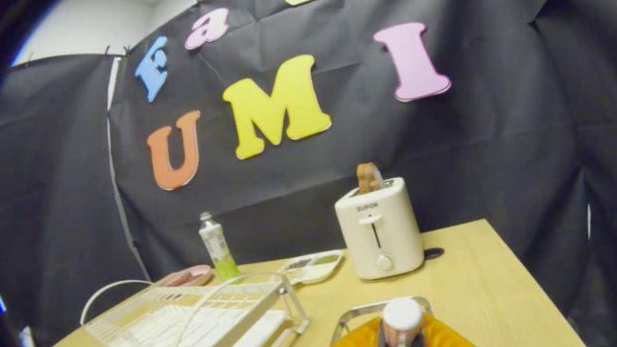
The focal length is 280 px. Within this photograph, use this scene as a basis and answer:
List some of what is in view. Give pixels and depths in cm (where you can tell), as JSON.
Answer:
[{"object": "dish rack", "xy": [204, 332], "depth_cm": 37.9}, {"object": "white-capped bottle", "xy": [401, 328]}]

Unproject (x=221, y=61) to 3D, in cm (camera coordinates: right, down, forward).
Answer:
(-37.7, -49.7, 99.0)

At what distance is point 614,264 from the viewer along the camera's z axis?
0.358 meters

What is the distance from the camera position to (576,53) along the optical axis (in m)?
0.399

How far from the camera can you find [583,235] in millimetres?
509

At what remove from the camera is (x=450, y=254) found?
440 mm

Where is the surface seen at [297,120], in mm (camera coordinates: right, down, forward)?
(-40, -187, 867)

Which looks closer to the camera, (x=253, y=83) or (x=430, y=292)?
(x=430, y=292)

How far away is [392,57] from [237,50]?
58.7 centimetres

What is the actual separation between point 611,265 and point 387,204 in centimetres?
68.3

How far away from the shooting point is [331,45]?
83.0 cm

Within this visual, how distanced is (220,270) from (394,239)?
48.5 centimetres

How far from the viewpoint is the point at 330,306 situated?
1.278 ft

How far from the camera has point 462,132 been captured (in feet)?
2.217

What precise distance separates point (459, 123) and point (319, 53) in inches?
20.03

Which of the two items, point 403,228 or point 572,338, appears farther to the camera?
point 403,228

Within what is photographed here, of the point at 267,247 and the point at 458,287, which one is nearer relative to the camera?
the point at 458,287

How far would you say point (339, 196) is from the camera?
81.7 cm
